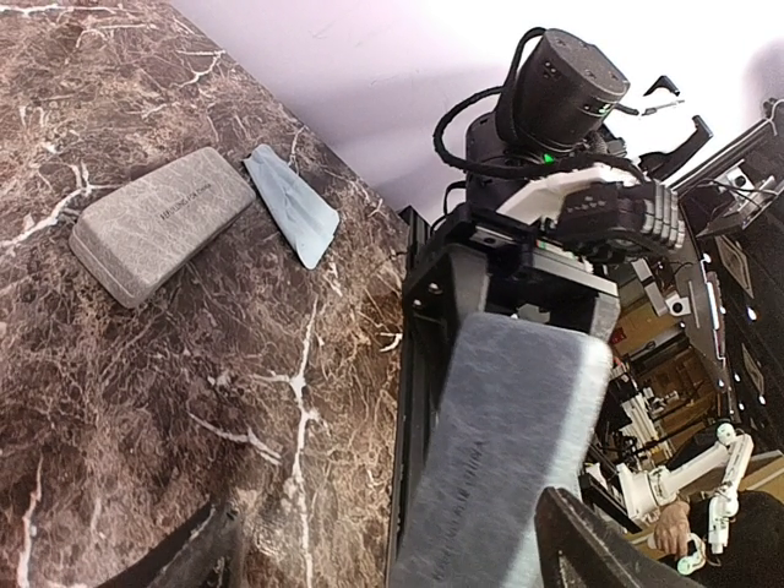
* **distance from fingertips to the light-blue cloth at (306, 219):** 0.389 m
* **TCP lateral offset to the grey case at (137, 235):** left 0.152 m
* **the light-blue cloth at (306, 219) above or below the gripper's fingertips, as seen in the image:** above
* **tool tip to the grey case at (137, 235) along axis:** 0.158 m
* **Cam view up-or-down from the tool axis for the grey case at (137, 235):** up
